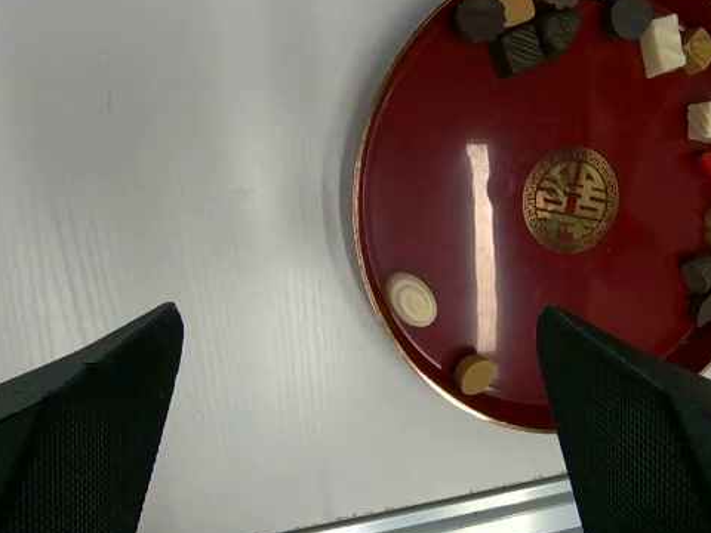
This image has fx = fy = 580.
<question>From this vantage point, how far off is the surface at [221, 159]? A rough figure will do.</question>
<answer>33 cm</answer>
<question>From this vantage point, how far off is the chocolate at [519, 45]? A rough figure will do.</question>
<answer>34 cm</answer>
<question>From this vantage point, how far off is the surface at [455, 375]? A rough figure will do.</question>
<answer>37 cm</answer>
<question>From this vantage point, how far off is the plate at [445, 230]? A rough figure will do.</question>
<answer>36 cm</answer>
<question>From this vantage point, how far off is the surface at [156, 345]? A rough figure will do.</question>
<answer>13 cm</answer>
